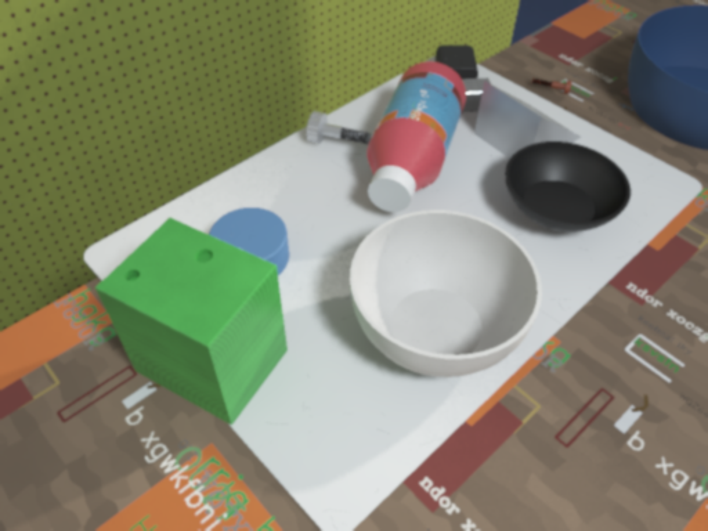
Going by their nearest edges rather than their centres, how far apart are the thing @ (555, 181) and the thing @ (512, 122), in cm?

0.4

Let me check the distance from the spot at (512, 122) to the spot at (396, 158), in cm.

10.8

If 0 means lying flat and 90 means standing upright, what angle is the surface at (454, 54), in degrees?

0

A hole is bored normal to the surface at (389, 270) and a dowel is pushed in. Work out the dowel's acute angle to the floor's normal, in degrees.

54

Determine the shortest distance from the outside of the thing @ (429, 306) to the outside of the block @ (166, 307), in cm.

3.9

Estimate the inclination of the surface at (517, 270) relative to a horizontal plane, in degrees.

80

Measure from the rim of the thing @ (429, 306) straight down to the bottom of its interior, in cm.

4.6

